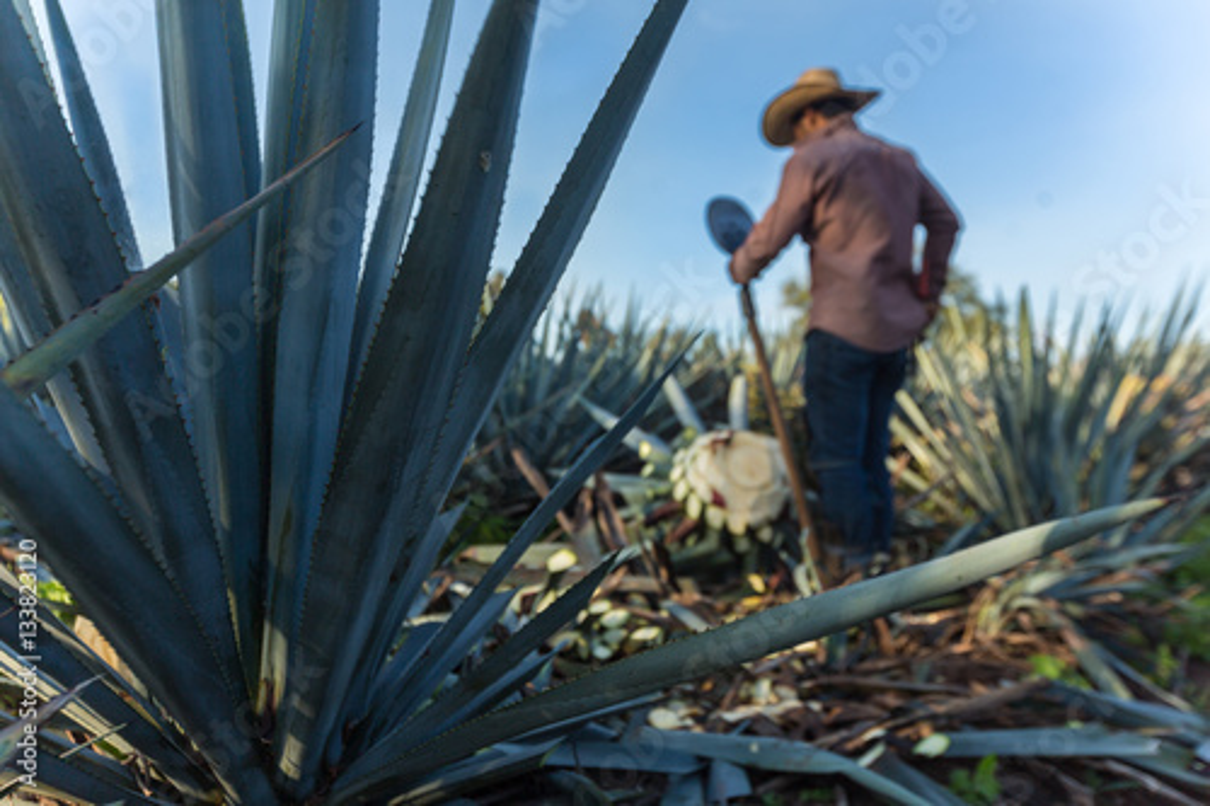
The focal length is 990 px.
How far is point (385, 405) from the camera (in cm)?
133.6
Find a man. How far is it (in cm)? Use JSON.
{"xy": [853, 296], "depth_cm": 317.6}
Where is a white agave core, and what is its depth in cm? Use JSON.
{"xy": [736, 478], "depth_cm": 303.3}
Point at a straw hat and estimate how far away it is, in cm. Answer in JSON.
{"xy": [807, 98], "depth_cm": 340.1}
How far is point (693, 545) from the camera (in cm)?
315.7
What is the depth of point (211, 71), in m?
1.419
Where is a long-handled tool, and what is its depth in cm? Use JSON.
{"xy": [727, 240], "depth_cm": 340.8}
